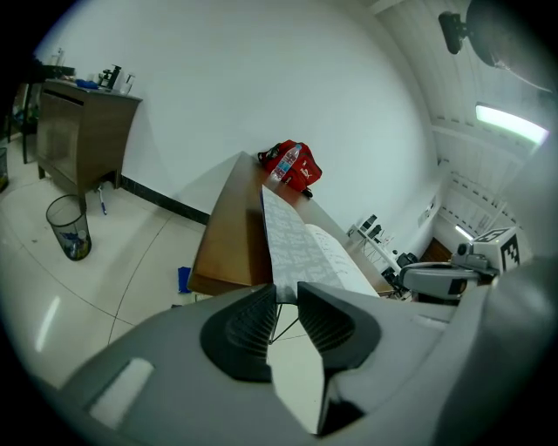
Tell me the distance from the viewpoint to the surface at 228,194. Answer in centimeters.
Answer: 22 centimeters
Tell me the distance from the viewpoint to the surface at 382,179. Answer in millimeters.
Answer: 1267 millimeters
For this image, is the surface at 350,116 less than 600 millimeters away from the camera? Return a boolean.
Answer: false
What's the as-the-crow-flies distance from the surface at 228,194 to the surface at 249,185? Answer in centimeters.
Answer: 11 centimeters
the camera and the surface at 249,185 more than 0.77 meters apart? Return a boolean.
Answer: false
